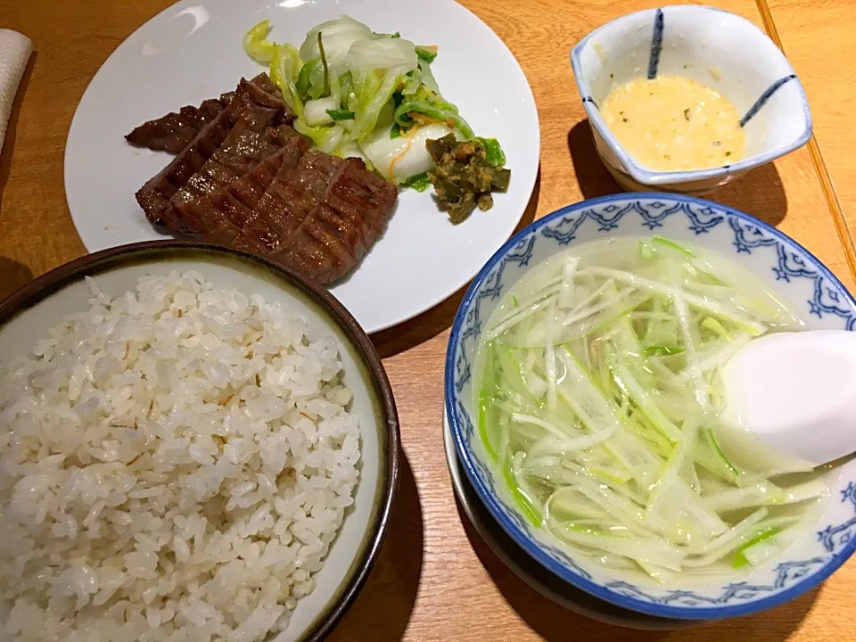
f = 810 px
1. i need the depth for the spot at pixel (736, 494)
A. 25.1 centimeters
B. 55.0 centimeters
A
2. I'd like the distance from the camera to the spot at pixel (665, 393).
A. 26.4 centimeters
B. 79.0 centimeters
C. 45.6 centimeters
D. 15.2 centimeters
A
3. I'd like the distance from the camera to the pale yellow sauce @ (675, 124).
A. 16.2 centimeters
B. 34.3 centimeters
B
4. Which one is more distant from the lens: the small square bowl @ (699, 61) or the spot at pixel (806, 426)?
A. the spot at pixel (806, 426)
B. the small square bowl @ (699, 61)
B
5. Q: distance between the small square bowl @ (699, 61) and the pale yellow sauce @ (675, 124)?
A. 2.9 centimeters
B. 6.1 centimeters
A
